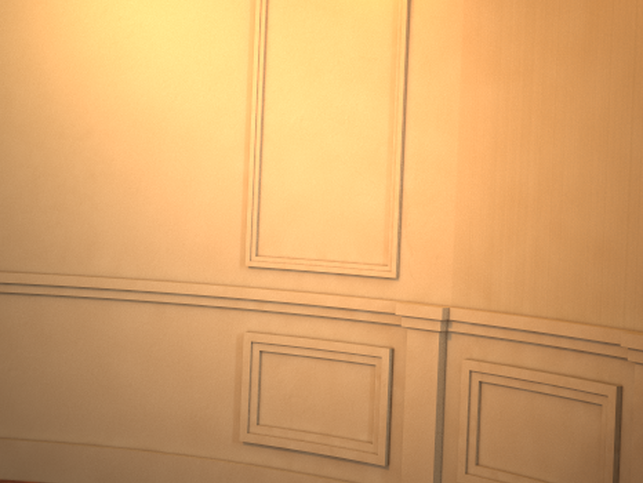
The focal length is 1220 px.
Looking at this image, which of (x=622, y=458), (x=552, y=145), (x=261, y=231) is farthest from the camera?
(x=261, y=231)

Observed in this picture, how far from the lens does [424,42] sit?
4.54 m

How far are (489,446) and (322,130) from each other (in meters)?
1.39

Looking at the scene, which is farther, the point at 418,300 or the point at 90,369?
the point at 90,369

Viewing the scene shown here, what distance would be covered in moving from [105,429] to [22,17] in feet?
5.91

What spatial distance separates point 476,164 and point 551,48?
506mm

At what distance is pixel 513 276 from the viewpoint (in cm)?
426

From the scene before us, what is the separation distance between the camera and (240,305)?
499cm

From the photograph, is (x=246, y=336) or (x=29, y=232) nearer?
(x=246, y=336)

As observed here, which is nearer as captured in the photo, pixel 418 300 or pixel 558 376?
pixel 558 376

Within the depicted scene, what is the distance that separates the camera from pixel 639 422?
376 cm

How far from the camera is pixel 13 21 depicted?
529cm

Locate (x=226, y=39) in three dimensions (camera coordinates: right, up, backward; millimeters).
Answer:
(-388, 832, -5026)

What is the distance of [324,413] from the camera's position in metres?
4.83

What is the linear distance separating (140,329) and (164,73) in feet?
3.54

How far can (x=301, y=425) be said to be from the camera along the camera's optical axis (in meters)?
4.89

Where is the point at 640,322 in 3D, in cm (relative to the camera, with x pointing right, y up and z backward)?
(100, -25, -382)

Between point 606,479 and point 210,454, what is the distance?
1.82 m

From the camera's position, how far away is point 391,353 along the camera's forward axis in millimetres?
4625

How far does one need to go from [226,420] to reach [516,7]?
2.05 m

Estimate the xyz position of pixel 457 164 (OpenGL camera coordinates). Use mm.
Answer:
(496, 280, -4437)

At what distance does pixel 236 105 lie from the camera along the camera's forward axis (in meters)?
5.02

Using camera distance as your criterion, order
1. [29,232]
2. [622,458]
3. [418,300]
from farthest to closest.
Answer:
[29,232], [418,300], [622,458]
